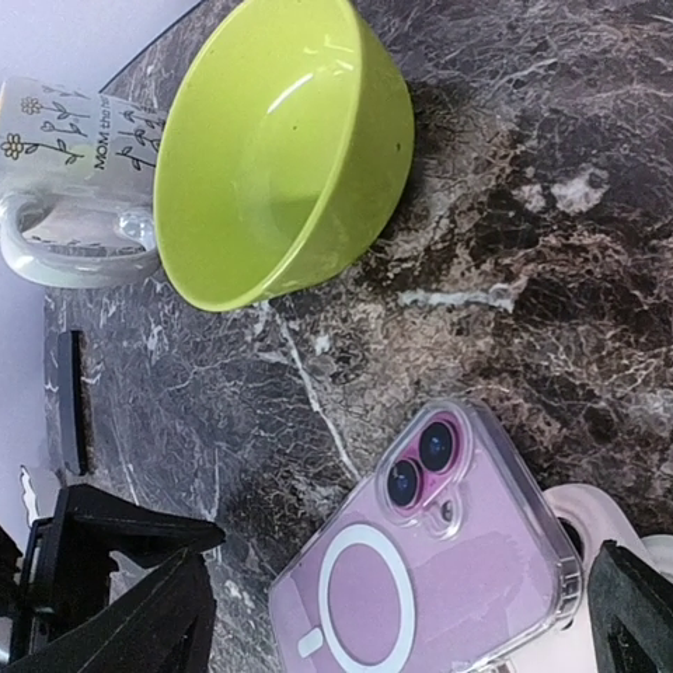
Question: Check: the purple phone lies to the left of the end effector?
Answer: no

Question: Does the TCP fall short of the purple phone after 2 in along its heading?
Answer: no

